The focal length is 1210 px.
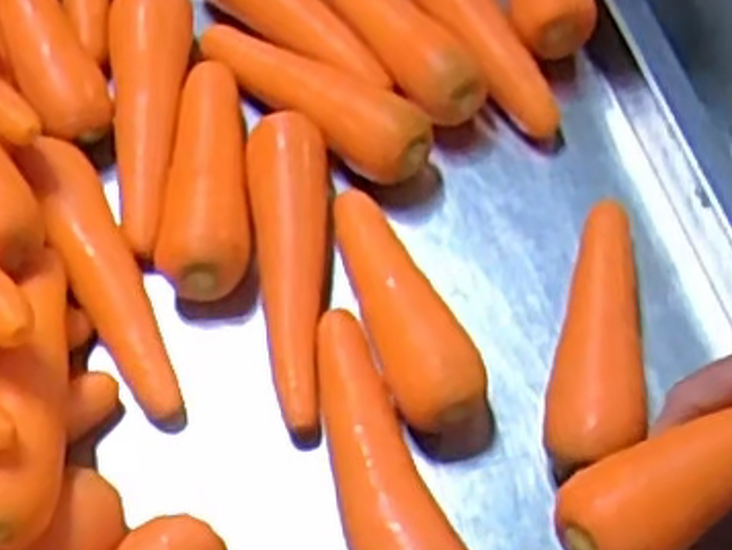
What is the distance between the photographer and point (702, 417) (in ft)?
1.727

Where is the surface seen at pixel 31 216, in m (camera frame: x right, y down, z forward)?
(-0.165, -0.029, 0.587)

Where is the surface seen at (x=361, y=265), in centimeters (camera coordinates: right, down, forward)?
(-0.2, -0.5, 62.0)

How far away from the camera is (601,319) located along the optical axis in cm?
61.1

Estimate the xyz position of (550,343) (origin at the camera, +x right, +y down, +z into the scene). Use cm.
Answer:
(9.5, 3.6, 63.2)

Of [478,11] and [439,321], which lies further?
[478,11]

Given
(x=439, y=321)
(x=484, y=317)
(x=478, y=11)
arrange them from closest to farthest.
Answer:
(x=439, y=321) → (x=484, y=317) → (x=478, y=11)

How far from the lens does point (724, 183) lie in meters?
1.722

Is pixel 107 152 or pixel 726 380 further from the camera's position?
pixel 107 152

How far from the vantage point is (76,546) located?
53.1 centimetres

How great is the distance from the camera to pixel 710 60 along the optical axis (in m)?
1.839

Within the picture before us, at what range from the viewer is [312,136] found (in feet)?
2.172

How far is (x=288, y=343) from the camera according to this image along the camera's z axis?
0.611 m

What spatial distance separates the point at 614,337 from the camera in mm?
600

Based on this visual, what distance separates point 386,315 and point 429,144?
0.130 m

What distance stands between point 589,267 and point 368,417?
6.07 inches

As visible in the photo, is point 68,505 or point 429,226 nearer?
point 68,505

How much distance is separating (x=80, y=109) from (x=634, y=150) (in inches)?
12.35

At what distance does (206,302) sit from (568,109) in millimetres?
243

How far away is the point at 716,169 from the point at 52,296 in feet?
4.334

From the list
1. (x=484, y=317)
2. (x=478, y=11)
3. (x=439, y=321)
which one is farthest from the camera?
(x=478, y=11)

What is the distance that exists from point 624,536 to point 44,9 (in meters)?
0.416

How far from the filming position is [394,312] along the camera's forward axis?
585mm
